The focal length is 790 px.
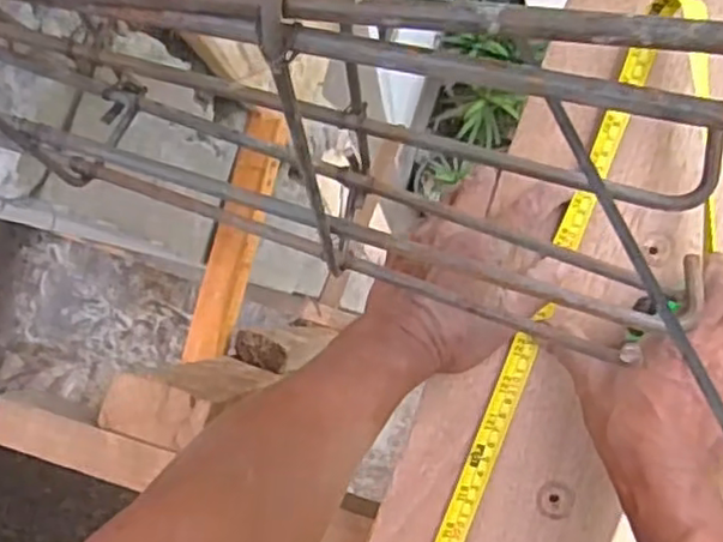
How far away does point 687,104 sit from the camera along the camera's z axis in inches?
8.99

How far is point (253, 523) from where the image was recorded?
0.306 metres

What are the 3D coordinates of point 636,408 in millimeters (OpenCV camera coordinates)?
(152, 76, 425)

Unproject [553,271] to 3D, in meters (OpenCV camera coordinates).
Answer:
(0.120, 0.001, 0.492)

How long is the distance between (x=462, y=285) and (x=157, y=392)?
249 millimetres

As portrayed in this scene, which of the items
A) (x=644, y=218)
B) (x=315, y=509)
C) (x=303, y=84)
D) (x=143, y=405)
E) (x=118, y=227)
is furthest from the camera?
(x=303, y=84)

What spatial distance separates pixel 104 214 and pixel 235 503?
0.401m

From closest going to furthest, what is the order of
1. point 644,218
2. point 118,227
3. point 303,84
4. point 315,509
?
point 315,509 < point 644,218 < point 118,227 < point 303,84

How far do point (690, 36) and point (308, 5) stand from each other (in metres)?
0.110

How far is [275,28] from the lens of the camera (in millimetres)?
246

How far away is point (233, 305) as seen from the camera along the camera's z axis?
2.935 feet

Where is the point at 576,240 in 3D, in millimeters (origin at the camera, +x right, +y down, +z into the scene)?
(139, -19, 506)

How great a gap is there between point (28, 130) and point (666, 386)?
0.357 metres

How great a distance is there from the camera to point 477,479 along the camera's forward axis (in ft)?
1.629

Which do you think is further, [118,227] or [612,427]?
[118,227]

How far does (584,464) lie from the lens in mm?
492

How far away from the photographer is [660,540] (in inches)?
15.03

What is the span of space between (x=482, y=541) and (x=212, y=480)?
0.837 feet

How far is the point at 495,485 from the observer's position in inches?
19.55

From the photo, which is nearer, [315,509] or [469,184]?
[315,509]

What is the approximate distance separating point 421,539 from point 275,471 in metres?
0.207

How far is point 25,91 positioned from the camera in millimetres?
531
